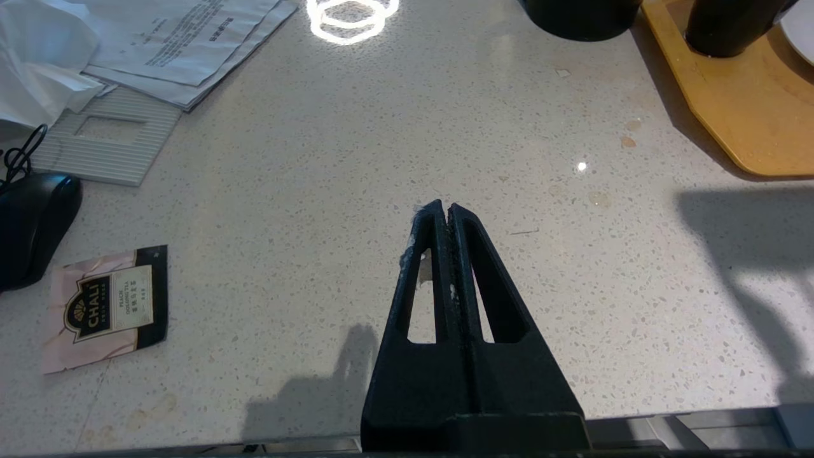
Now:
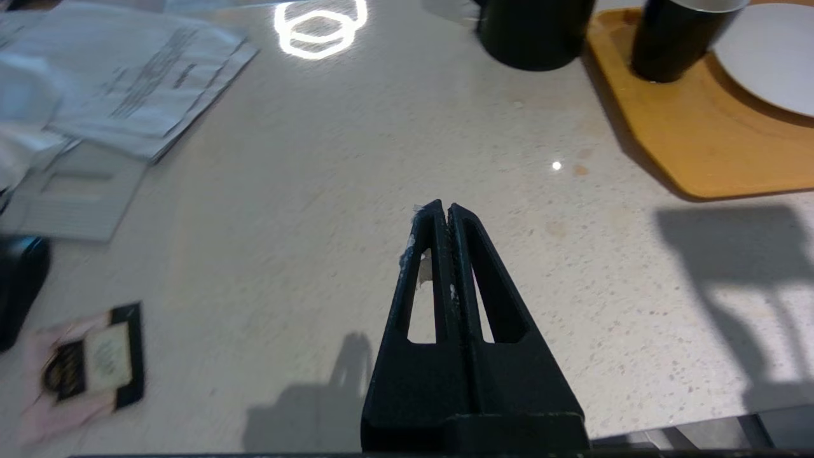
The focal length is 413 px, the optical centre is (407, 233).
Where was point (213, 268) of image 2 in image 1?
[241, 217]
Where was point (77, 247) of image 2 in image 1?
[108, 188]
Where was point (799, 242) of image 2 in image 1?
out of view
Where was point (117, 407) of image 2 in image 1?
[138, 346]
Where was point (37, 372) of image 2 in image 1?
[63, 305]
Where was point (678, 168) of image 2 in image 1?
[735, 144]
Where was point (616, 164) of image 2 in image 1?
[666, 138]
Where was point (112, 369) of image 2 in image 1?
[135, 309]
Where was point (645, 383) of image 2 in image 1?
[691, 362]
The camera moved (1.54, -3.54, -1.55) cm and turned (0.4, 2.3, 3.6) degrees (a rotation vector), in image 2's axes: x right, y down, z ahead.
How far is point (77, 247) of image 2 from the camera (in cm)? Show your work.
Match in image 1: (108, 188)
Lens distortion: small
Corrected for the turn = (108, 188) rotated by (-0.4, -2.3, -3.6) degrees = (80, 210)
Disparity in y = 210 − 247 = -37 px
Pixels from centre = 210 − 233 = -23 px
Depth = (focal length × move down − pixels from centre × move ahead) / disparity = (413 × (-3.54) − (-23) × (-1.55)) / (-37) = (-1462.02 − 35.65) / (-37) = -1497.67 / (-37) = 40.5 cm
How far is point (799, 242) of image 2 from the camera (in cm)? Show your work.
Match in image 1: out of view, so can't triangulate
Estimated depth ≈ 39.7 cm
